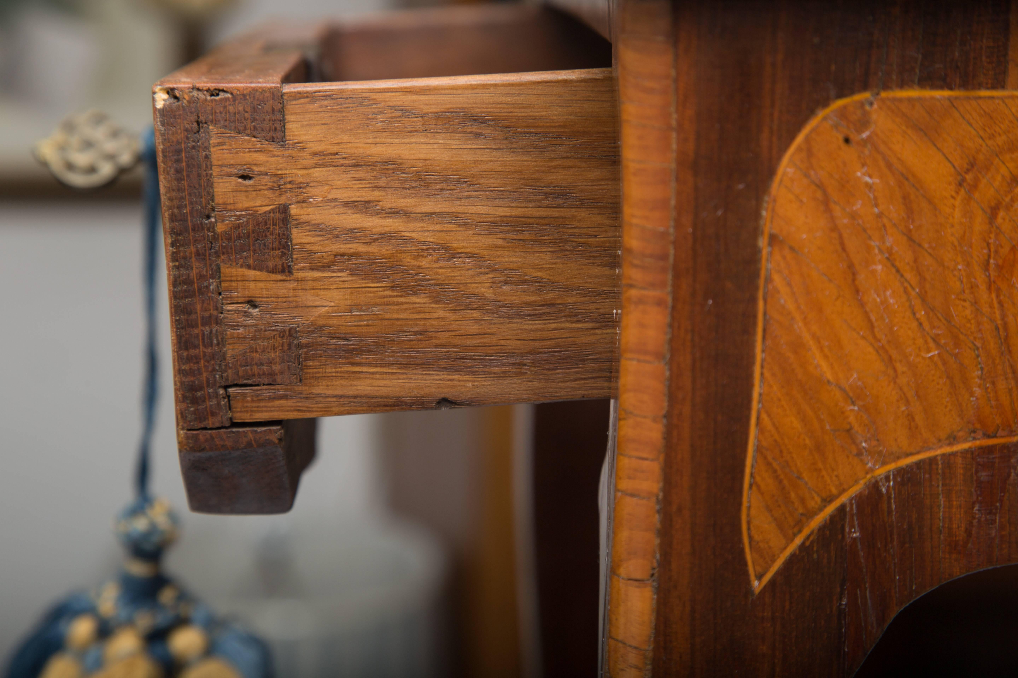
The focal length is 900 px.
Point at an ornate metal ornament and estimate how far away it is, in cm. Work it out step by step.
Position in the image: (88, 150)
Endpoints: (35, 154), (139, 146)
Size in pixels = sqrt((139 - 35)**2 + (154 - 146)**2) = 104 px
Real size ~ 2.6 cm
Distance = focal length * real size / size in pixels = 900 * 2.6 / 104 = 22.5 cm
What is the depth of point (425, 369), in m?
0.177
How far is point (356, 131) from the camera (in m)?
0.167
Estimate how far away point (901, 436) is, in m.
0.166
